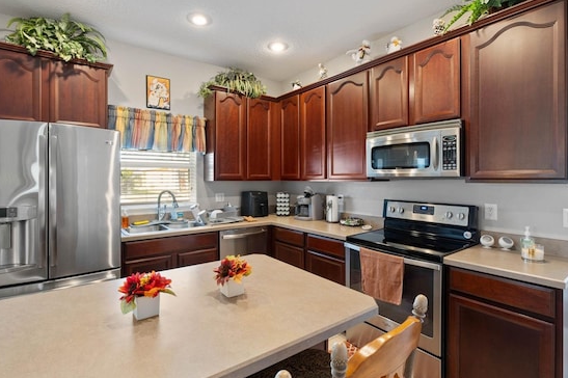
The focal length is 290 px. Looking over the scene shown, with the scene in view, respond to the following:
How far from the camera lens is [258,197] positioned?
3687 millimetres

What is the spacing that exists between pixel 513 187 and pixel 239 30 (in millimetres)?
2604

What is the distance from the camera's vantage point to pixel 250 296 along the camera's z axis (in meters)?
1.26

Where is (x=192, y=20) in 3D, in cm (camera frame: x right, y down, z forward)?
(-81, -149, 252)

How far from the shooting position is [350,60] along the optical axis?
329cm

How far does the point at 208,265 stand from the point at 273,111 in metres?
2.51

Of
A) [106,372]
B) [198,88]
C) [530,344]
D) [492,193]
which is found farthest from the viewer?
[198,88]

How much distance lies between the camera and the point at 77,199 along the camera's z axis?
6.95ft

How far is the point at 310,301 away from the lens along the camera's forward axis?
1220mm

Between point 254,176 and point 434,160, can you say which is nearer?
point 434,160

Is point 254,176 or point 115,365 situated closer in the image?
point 115,365

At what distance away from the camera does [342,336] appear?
266 centimetres

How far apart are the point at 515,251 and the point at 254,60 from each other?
309 centimetres

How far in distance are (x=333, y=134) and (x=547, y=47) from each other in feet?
5.54

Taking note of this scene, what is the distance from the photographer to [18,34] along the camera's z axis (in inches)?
84.5

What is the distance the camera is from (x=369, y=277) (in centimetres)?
231

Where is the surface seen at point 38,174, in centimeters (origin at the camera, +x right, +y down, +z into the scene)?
(-173, -10, 196)

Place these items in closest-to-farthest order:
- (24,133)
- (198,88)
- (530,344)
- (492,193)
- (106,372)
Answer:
(106,372)
(530,344)
(24,133)
(492,193)
(198,88)

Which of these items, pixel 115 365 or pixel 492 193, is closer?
pixel 115 365

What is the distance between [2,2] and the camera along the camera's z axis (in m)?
2.21

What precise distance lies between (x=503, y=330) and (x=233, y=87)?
10.4 feet

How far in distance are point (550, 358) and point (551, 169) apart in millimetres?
1012

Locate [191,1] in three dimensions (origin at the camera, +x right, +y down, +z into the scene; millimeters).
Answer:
(-737, -1484, 2254)
